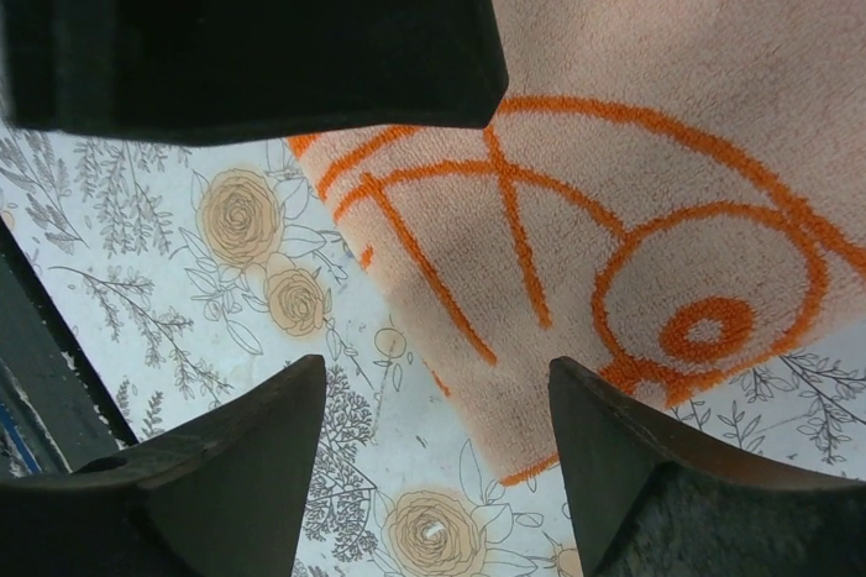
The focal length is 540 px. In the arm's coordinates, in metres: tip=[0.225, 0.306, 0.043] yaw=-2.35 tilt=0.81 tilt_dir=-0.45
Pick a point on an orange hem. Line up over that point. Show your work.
Orange hem: pixel (512, 481)
Where the gripper would land: (464, 345)
Offset right in the image ≈ 0.014 m
Offset up in the image ≈ -0.051 m
Image right, in the arm's axes = (cos(yaw), sin(yaw)) = (cos(-2.35), sin(-2.35)) = (-0.703, -0.711)
Image up, in the arm's axes = (-sin(yaw), cos(yaw)) = (0.711, -0.703)
Move = offset right × image right + offset up × image up = 0.014 × (-0.703, -0.711) + (-0.051) × (0.711, -0.703) = (-0.046, 0.026) m
Target = tip + move = (0.225, 0.306) + (-0.046, 0.026) = (0.179, 0.332) m
Distance to move = √((-0.046)² + 0.026²) = 0.053 m
Lined up already (within 0.02 m)? 0.053 ≥ 0.02, so no
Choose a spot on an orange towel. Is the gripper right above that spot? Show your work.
Orange towel: pixel (693, 204)
Where the gripper would land: (464, 345)
Offset right in the image ≈ 0.066 m
Offset up in the image ≈ 0.044 m
Image right, in the arm's axes = (cos(yaw), sin(yaw)) = (cos(-2.35), sin(-2.35)) = (-0.703, -0.711)
Image up, in the arm's axes = (-sin(yaw), cos(yaw)) = (0.711, -0.703)
Move = offset right × image right + offset up × image up = 0.066 × (-0.703, -0.711) + 0.044 × (0.711, -0.703) = (-0.015, -0.078) m
Target = tip + move = (0.225, 0.306) + (-0.015, -0.078) = (0.210, 0.228) m
Distance to move = √((-0.015)² + (-0.078)²) = 0.079 m
Lined up (within 0.02 m)? 0.079 ≥ 0.02, so no
